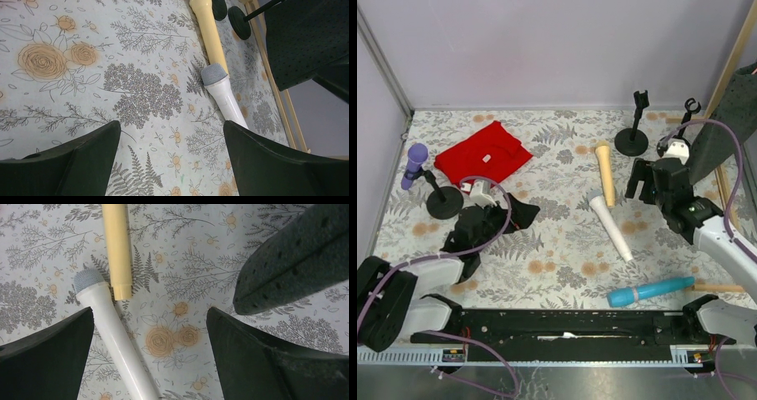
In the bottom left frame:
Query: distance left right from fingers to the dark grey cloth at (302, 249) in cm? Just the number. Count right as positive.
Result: +8.4
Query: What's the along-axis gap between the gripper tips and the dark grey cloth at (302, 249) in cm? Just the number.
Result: 0.7
